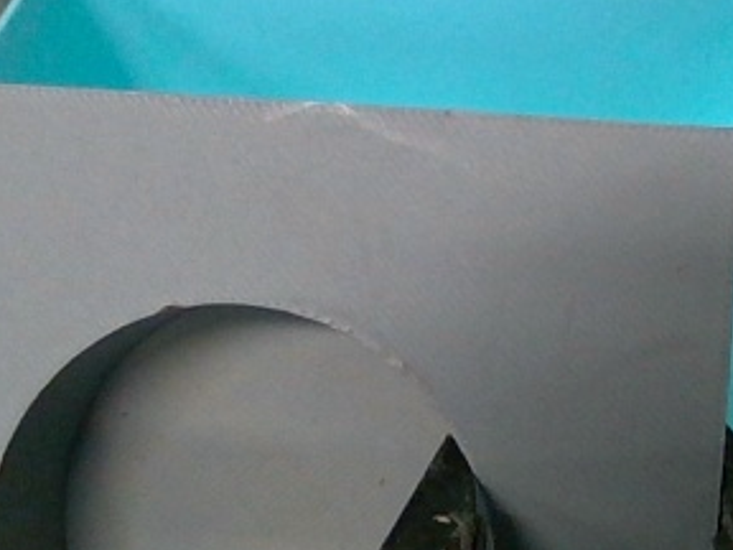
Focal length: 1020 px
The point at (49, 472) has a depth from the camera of 4 in.
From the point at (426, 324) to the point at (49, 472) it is 2 in.
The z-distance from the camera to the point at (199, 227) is 4 in.
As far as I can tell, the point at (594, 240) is 3 in from the camera.
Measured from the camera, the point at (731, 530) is 3 in away.
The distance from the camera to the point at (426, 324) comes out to 3 in.
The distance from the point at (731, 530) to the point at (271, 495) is 2 in.
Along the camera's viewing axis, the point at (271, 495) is 4 in out.
